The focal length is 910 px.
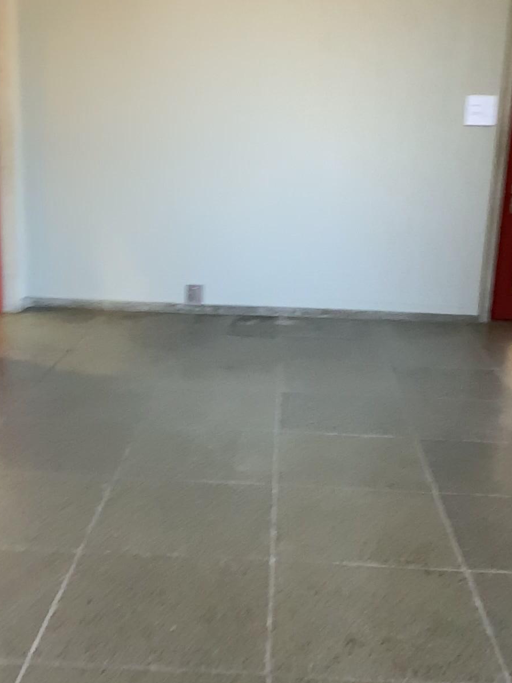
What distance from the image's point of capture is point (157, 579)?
9.98 feet

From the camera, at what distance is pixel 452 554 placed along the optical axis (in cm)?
328

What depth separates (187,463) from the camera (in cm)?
402

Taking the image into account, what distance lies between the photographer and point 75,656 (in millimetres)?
2610

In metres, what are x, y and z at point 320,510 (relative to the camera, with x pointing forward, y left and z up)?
(3.60, -0.25, -0.67)

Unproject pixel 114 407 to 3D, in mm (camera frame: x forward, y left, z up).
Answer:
(4693, 726, -341)

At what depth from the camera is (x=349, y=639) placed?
108 inches

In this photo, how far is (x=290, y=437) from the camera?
172 inches

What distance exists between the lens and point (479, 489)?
3.85 meters

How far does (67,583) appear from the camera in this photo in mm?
2991

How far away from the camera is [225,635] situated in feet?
8.99
